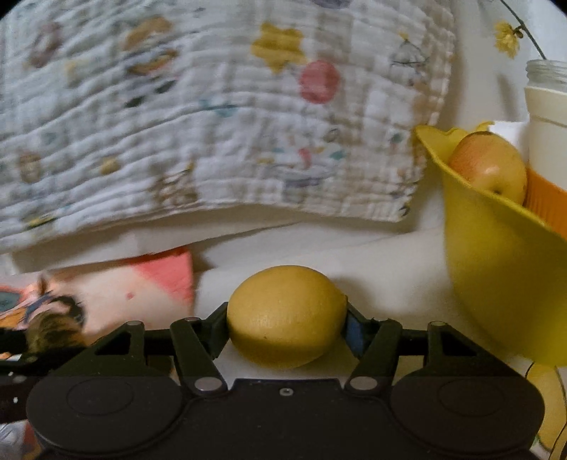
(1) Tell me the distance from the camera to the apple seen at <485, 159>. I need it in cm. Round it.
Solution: 11
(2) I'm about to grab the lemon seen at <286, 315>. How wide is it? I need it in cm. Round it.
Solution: 5
